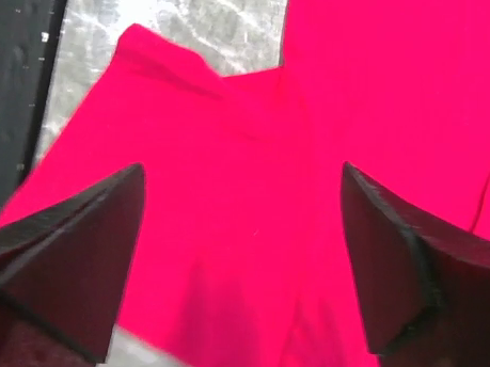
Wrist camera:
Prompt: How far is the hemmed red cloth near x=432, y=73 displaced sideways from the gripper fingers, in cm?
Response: For the hemmed red cloth near x=432, y=73: 12.2 cm right.

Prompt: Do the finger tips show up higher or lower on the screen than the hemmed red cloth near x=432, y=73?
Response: In the camera image, the finger tips appear lower than the hemmed red cloth near x=432, y=73.

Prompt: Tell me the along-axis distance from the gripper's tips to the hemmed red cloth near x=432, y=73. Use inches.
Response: Roughly 4.8 in.

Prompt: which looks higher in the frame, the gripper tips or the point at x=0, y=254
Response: The gripper tips are higher in the frame.

